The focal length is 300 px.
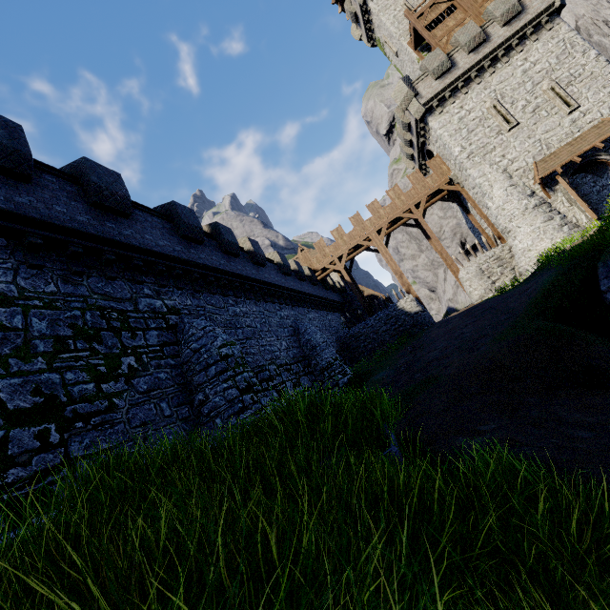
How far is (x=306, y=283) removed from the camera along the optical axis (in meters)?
27.1

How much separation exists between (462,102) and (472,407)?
24415mm

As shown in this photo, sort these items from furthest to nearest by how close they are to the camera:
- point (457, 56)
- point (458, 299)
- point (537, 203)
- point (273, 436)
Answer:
point (458, 299)
point (457, 56)
point (537, 203)
point (273, 436)

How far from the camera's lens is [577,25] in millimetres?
38750

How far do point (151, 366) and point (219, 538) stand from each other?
28.2 feet

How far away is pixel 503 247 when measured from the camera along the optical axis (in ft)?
76.8

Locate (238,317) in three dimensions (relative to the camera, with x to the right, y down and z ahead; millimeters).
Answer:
(-3260, 633, 15008)

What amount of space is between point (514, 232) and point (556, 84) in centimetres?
1000

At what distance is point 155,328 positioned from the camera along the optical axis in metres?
10.1

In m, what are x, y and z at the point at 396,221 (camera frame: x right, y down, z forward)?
(8.51, -7.71, 28.20)

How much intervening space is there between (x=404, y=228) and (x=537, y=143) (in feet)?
141

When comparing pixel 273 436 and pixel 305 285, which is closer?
pixel 273 436

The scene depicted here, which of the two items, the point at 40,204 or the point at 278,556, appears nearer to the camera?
the point at 278,556

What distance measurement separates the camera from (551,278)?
38.7 feet

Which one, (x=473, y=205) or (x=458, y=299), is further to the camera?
(x=458, y=299)

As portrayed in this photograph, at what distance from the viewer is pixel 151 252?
11266mm

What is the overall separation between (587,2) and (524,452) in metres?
60.8

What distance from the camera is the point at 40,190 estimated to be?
8.64m

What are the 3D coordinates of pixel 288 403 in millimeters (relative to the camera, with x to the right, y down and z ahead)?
(-264, 1563, 4832)

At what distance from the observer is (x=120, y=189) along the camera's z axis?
1091cm

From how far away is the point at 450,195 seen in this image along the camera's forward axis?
92.1ft

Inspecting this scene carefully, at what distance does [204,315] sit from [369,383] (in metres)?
8.65

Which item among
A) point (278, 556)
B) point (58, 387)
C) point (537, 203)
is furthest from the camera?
point (537, 203)
